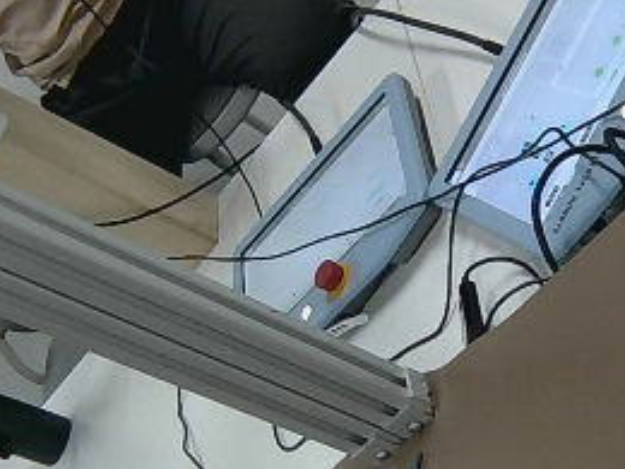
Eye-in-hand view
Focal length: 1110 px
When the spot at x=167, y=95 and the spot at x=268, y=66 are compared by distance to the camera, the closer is the spot at x=268, y=66.
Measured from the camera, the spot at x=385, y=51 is 1.2 m away.
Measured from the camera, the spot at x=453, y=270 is 0.9 m away.
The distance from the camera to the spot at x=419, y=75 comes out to 1.1 m.
